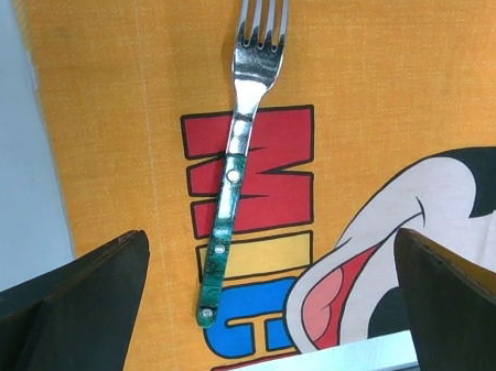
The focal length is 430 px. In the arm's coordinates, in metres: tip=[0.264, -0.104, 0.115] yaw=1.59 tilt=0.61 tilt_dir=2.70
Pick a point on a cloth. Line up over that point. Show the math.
Cloth: pixel (449, 41)
Spot straight below the gripper: (217, 163)
Gap right in the image ≈ 0.138 m
Gap up in the image ≈ 0.064 m
Image right, in the arm's axes = (cos(yaw), sin(yaw)) = (cos(1.59), sin(1.59)) = (-0.019, 1.000)
Image up, in the arm's axes = (-sin(yaw), cos(yaw)) = (-1.000, -0.019)
Move = gap right * image right + gap up * image up = 0.138 * (-0.019, 1.000) + 0.064 * (-1.000, -0.019) = (-0.067, 0.137) m
New position = tip + move = (0.264, -0.104) + (-0.067, 0.137) = (0.197, 0.033) m
Length of the move = sqrt((-0.067)^2 + 0.137^2) = 0.153 m
Lined up before moving (within 0.02 m)? 0.153 >= 0.02, so no
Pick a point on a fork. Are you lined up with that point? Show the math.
Fork: pixel (257, 57)
Spot straight below the gripper: (217, 163)
Gap right in the image ≈ 0.019 m
Gap up in the image ≈ 0.057 m
Image right, in the arm's axes = (cos(yaw), sin(yaw)) = (cos(1.59), sin(1.59)) = (-0.019, 1.000)
Image up, in the arm's axes = (-sin(yaw), cos(yaw)) = (-1.000, -0.019)
Move = gap right * image right + gap up * image up = 0.019 * (-0.019, 1.000) + 0.057 * (-1.000, -0.019) = (-0.057, 0.018) m
New position = tip + move = (0.264, -0.104) + (-0.057, 0.018) = (0.207, -0.086) m
Length of the move = sqrt((-0.057)^2 + 0.018^2) = 0.060 m
Lined up (within 0.02 m)? 0.060 >= 0.02, so no
